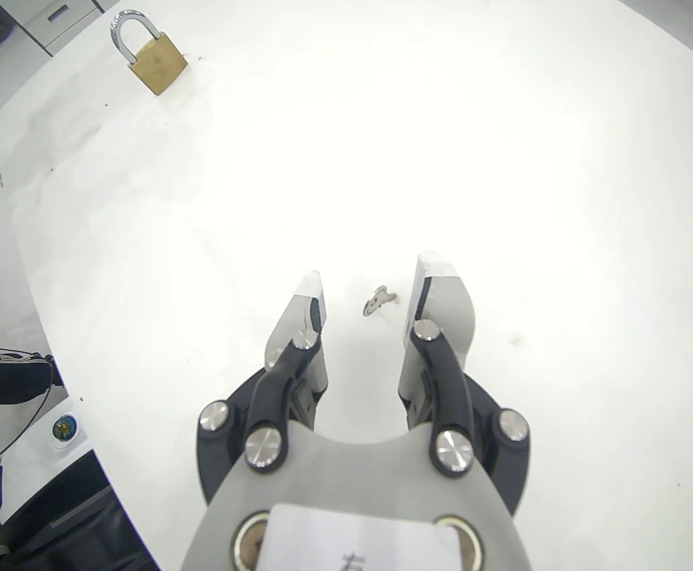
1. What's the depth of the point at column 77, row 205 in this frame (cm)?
21.6 centimeters
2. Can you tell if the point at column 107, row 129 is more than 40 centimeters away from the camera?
No
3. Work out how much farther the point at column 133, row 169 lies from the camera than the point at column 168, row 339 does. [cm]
3.9 centimeters
